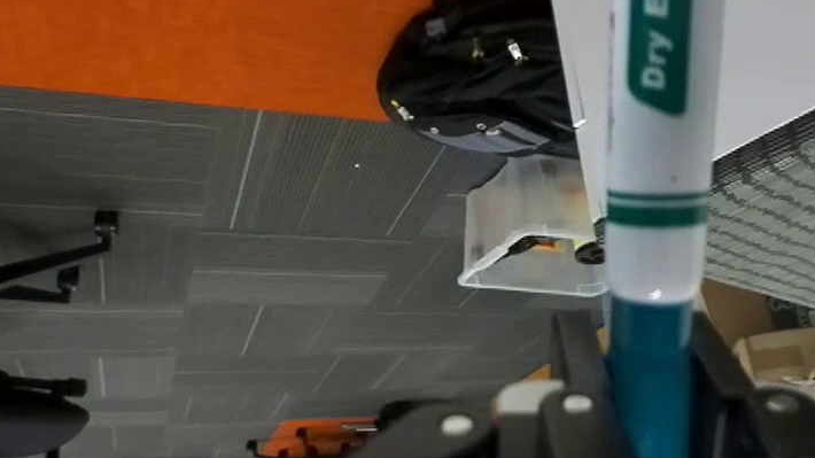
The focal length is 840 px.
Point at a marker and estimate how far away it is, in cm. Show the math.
Position in the image: (667, 136)
Edge pixels: (607, 173), (711, 177)
Size in the image = √((711 − 607)² + (177 − 173)²) = 104 px
Physical size ≈ 1.6 cm
Depth = focal length × physical size / size in the image = 840 × 1.6 / 104 = 12.9 cm
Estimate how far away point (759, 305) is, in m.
2.129
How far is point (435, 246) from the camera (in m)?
2.657
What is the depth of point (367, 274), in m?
2.822
